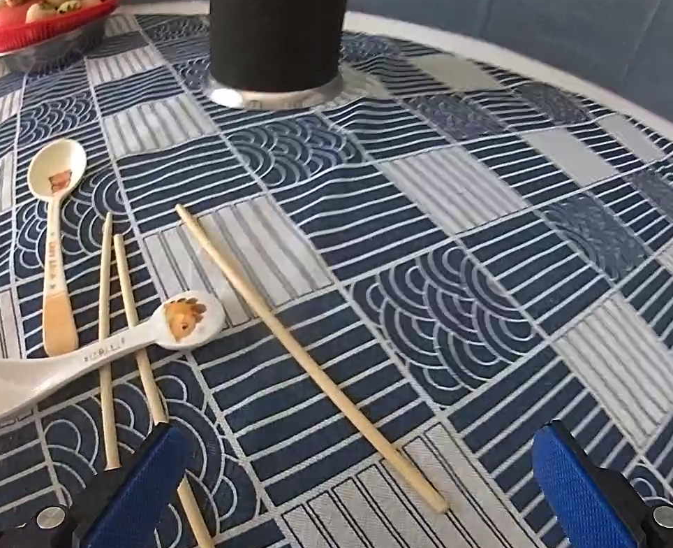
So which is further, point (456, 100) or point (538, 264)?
Point (456, 100).
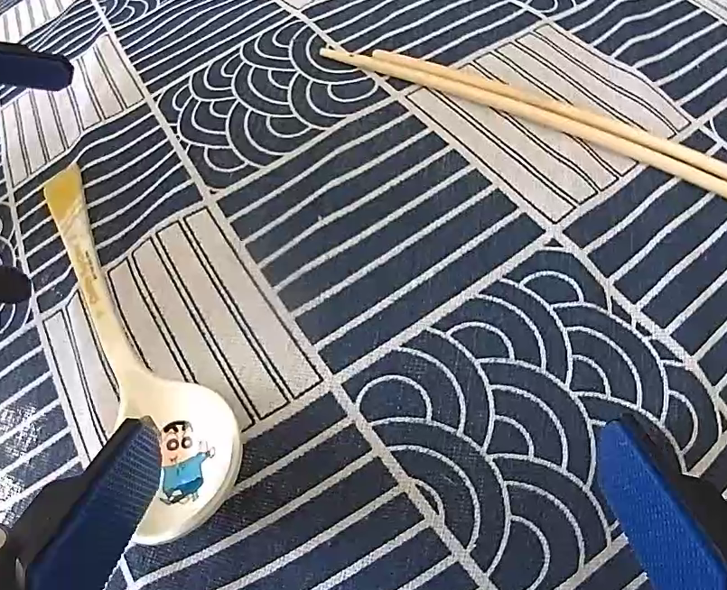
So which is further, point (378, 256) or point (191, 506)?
Point (378, 256).
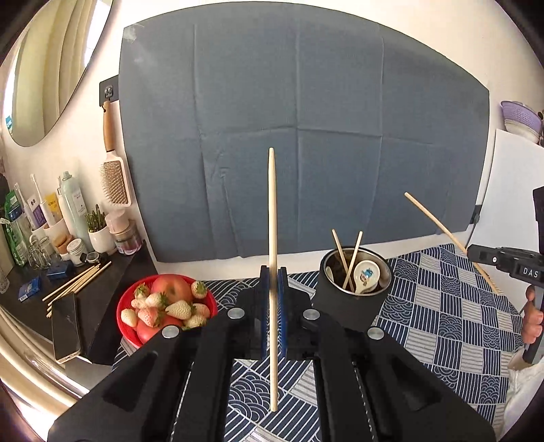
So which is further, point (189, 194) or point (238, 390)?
Point (189, 194).
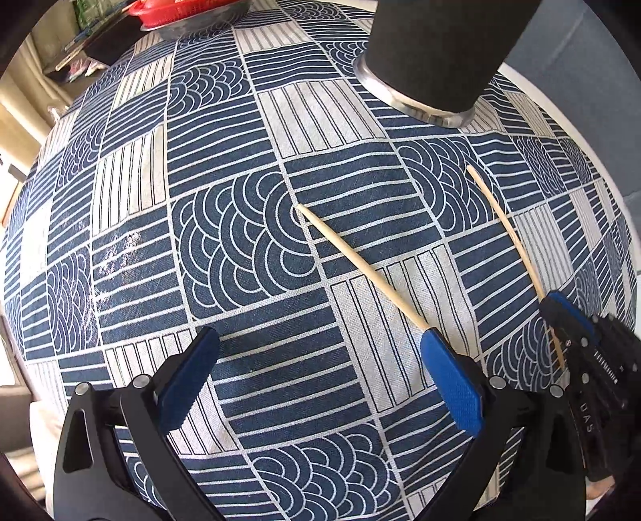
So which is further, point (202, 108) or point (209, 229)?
Point (202, 108).
